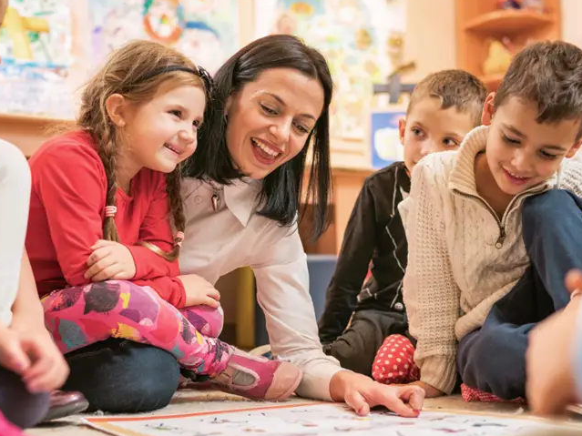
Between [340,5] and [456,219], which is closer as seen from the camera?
[456,219]

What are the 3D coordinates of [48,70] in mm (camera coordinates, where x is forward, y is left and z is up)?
(2426, 754, 460)

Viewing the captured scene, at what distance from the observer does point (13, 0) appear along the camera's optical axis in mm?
2370

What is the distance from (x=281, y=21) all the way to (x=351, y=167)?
0.61 meters

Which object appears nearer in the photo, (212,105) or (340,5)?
(212,105)

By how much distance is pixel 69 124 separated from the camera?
52.9 inches

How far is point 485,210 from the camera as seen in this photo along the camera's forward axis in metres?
1.22

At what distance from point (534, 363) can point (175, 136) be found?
2.55 ft

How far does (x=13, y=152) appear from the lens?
2.75 ft

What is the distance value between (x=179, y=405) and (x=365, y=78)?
2.17m

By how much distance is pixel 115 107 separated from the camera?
1.17 meters

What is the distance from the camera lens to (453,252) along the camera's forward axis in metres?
1.24

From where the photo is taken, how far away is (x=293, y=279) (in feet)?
4.30

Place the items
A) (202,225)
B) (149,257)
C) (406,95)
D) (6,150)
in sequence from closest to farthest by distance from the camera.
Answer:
(6,150)
(149,257)
(202,225)
(406,95)

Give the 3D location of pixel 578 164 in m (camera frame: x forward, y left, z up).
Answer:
(1.26, -0.48, 0.09)

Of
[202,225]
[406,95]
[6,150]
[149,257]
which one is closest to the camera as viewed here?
[6,150]

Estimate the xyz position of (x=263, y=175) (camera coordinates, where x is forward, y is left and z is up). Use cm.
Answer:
(128, 5, 7)

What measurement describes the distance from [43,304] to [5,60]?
61.8 inches

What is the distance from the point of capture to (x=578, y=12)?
2.92m

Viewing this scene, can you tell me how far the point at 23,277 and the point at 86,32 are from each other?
1.81 m

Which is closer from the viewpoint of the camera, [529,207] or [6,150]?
[6,150]

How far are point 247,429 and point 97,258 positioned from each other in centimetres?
34

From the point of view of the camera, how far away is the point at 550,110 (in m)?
1.14
